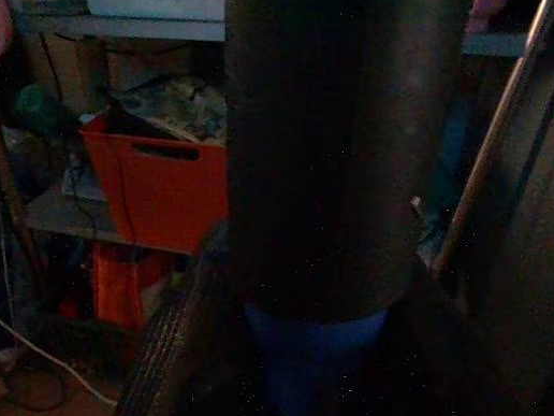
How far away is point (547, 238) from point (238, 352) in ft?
1.861

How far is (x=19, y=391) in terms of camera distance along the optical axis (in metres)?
0.955

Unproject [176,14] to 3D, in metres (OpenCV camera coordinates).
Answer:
(-0.125, -0.240, 0.536)

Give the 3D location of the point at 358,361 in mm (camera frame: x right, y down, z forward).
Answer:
(12, 22, 64)

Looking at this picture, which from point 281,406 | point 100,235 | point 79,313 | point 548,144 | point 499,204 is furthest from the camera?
point 79,313

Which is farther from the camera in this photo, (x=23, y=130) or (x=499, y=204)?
(x=23, y=130)

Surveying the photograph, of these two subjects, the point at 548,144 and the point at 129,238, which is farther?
the point at 129,238

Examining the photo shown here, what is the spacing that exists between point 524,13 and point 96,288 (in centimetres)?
78.6

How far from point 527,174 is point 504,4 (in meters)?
0.219

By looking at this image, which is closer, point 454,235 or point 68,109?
point 454,235

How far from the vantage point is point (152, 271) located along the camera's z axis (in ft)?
2.630

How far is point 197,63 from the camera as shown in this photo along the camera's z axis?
2.807ft

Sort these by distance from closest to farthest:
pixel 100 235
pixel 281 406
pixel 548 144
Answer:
1. pixel 281 406
2. pixel 548 144
3. pixel 100 235

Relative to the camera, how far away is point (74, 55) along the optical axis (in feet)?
2.762

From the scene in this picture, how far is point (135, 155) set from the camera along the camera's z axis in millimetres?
606

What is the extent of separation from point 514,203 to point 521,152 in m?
0.070

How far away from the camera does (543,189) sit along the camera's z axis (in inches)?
21.47

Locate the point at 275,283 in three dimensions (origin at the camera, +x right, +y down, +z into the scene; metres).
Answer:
(0.000, 0.010, 0.058)

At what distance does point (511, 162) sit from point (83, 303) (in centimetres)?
83.2

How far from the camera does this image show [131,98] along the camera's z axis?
2.319ft

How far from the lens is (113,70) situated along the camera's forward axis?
36.12 inches

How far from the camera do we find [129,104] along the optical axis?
2.254 ft

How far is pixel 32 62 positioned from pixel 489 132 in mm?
840
